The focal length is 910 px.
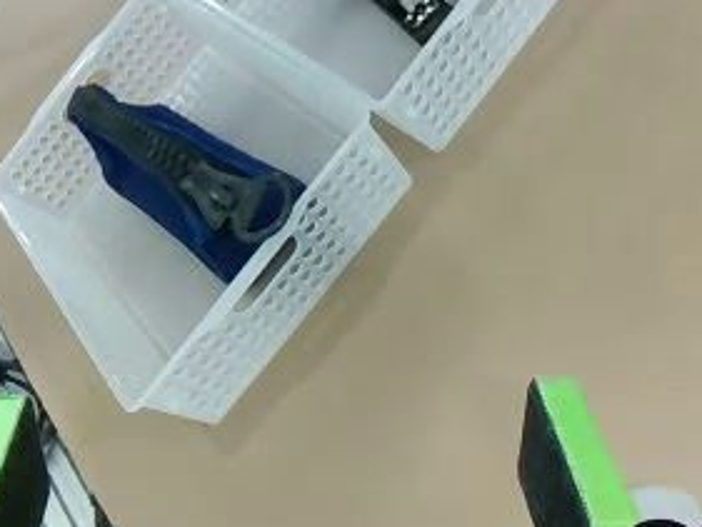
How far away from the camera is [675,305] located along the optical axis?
1.390 feet

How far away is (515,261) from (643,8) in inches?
6.57

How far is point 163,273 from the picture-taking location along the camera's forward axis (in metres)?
0.630

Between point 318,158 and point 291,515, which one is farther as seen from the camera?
point 318,158

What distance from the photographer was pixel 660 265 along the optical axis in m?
0.436

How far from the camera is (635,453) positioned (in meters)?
0.407

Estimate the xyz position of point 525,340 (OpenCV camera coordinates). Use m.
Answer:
(0.090, 0.041, 0.463)

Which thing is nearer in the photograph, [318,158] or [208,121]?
[318,158]

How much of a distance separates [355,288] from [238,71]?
22.7 centimetres

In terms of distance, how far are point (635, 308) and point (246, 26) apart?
11.90 inches

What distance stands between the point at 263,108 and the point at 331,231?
16.6 centimetres

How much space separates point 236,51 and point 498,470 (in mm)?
361

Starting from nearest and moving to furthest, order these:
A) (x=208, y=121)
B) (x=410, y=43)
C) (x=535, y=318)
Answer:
(x=535, y=318) < (x=410, y=43) < (x=208, y=121)

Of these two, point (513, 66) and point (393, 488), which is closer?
point (393, 488)

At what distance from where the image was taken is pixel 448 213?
519 millimetres

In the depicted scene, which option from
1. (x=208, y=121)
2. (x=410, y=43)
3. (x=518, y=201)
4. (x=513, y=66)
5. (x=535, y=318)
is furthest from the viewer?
(x=208, y=121)

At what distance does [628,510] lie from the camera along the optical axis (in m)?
0.107

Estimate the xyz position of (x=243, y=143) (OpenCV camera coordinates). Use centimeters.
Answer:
(-7.6, -8.5, 63.6)

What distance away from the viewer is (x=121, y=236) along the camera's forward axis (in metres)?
0.672

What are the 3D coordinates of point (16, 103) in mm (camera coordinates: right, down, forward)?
(-330, -154, 842)

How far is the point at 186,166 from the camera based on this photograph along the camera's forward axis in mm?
585

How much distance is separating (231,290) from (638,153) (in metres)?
0.229

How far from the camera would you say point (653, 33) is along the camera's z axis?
1.601 ft
